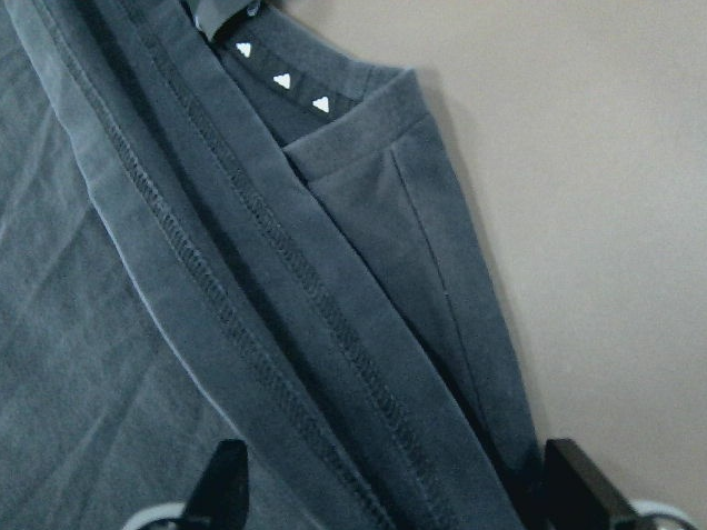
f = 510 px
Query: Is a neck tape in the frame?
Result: Yes
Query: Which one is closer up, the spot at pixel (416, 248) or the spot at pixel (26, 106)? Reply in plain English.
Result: The spot at pixel (416, 248) is closest.
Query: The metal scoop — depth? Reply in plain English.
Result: I don't see the metal scoop anywhere in the frame.
